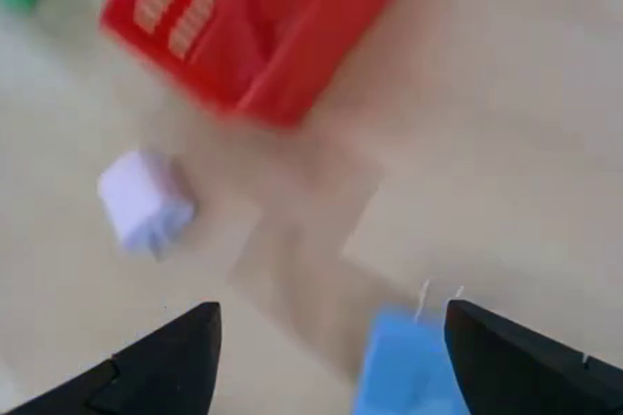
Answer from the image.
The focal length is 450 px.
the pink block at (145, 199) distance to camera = 23.9 centimeters
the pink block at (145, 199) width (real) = 4.4 centimeters
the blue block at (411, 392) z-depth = 17.1 centimeters
